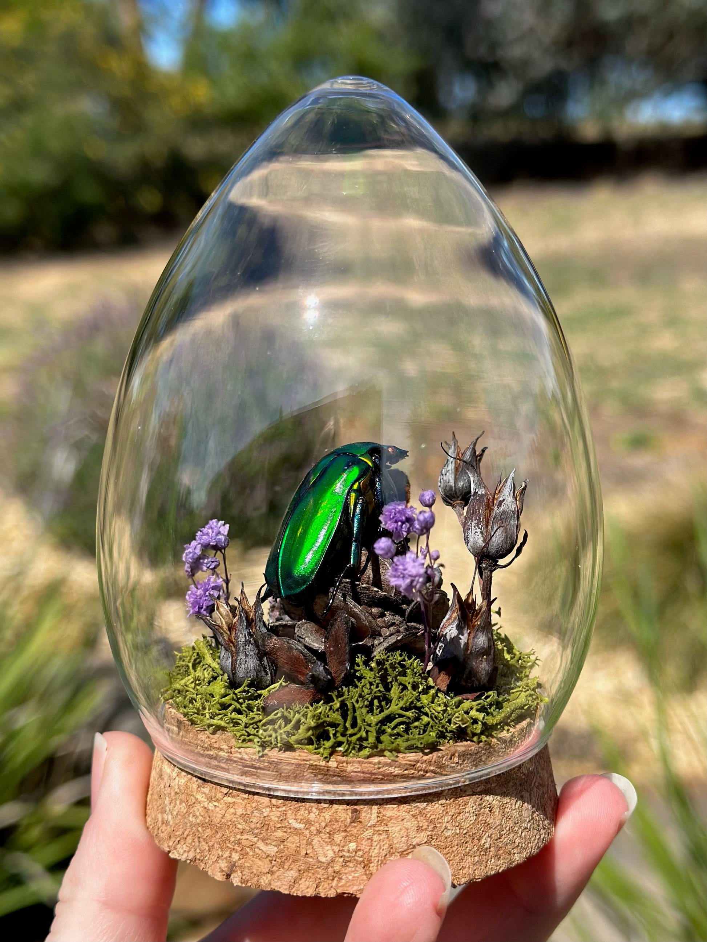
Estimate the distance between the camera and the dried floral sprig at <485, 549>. 21.9 centimetres or so.
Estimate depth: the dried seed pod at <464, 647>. 21.6 centimetres.
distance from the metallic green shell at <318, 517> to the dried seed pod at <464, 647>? I'd say 3.2 centimetres.
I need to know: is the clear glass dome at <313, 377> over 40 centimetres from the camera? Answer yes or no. no
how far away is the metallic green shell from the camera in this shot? Its depth is about 21.8 centimetres.
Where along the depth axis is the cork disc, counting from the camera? Looks like 20.9 centimetres.
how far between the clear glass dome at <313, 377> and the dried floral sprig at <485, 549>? approx 4.1 centimetres
